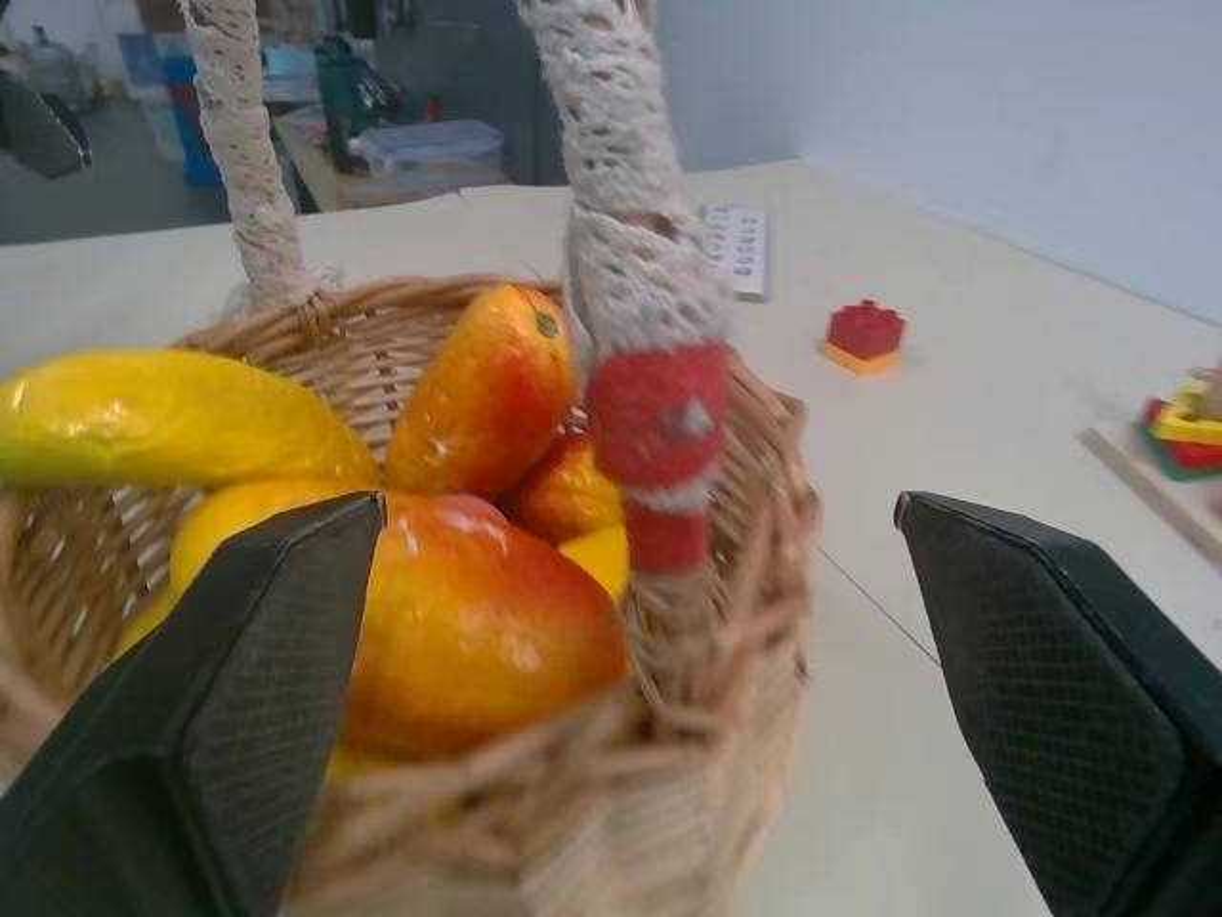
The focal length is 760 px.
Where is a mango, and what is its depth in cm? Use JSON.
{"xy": [485, 409], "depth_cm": 22.3}
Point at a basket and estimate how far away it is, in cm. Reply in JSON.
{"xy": [631, 807], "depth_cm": 12.1}
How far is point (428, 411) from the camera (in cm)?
23.0
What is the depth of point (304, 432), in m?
0.211
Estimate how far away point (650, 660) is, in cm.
12.1
